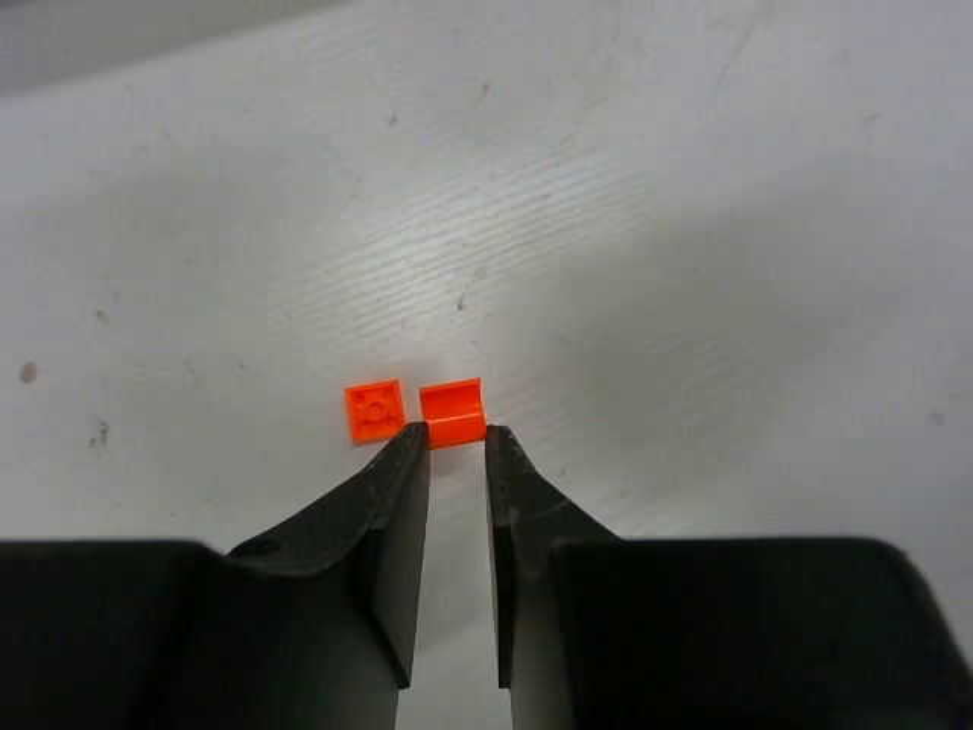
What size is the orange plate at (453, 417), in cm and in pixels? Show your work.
Real span: about 1.6 cm
Edge pixels: (423, 419), (483, 409)
Span in pixels = sqrt((483 - 423)^2 + (419 - 409)^2) = 61 px
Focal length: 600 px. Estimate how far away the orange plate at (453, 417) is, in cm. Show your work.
Distance from the camera = focal length * real span / span in pixels = 600 * 1.6 / 61 = 15.7 cm
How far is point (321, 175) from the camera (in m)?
0.183
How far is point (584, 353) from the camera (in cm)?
18.9
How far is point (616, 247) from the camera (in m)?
0.194
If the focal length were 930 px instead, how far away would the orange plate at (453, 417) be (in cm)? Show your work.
Distance from the camera = focal length * real span / span in pixels = 930 * 1.6 / 61 = 24.4 cm
